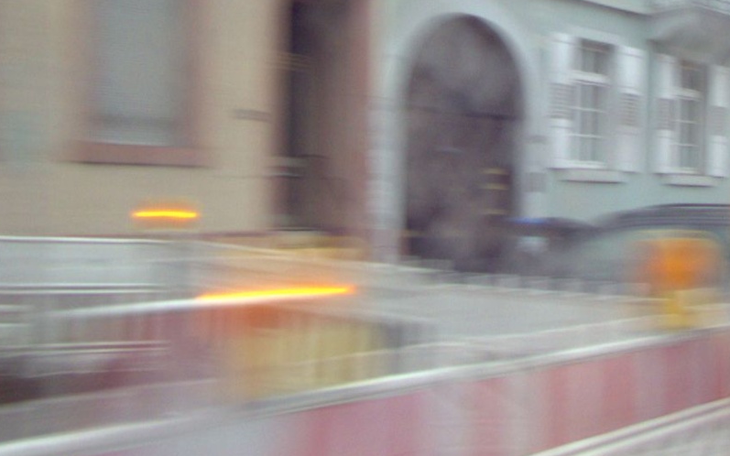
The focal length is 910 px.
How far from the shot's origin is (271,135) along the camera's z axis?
34.9 feet

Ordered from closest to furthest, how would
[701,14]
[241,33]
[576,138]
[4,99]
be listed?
[4,99] → [241,33] → [576,138] → [701,14]

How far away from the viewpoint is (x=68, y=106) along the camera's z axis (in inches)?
363

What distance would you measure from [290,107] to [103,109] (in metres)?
2.96

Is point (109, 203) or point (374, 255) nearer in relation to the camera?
point (109, 203)

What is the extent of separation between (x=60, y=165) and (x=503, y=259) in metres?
4.50

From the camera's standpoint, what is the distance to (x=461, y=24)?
495 inches

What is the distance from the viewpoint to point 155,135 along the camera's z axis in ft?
32.7

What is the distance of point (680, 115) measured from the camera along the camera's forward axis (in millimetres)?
15837

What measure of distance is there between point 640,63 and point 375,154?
18.5ft

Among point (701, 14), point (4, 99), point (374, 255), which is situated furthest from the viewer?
point (701, 14)

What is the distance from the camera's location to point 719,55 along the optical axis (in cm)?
1615

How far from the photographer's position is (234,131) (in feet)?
34.0

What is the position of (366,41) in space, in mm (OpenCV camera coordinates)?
(34, -2246, 11373)

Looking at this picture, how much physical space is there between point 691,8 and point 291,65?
680 centimetres

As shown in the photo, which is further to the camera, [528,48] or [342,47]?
[528,48]

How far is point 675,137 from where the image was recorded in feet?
50.3

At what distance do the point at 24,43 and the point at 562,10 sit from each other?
7.88 m

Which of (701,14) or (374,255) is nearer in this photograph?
(374,255)

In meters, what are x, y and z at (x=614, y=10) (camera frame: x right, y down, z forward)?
(4.02, -3.37, 14.27)

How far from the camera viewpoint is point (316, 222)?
39.7 ft

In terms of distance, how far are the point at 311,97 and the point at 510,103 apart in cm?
306

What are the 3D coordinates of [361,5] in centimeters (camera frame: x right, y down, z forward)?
(-3, -268, 1135)
